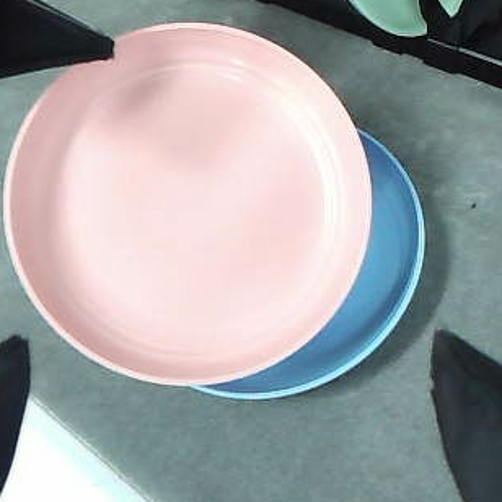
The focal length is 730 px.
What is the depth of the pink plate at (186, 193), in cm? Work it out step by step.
True size ≈ 19.7 cm
Edges: (38, 306), (340, 104)
Size in the image = sqrt((340 - 38)^2 + (306 - 104)^2) = 363 px
Depth = focal length * true size / size in the image = 730 * 19.7 / 363 = 39.6 cm
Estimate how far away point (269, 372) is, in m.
0.425
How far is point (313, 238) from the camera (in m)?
0.407
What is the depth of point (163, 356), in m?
0.390
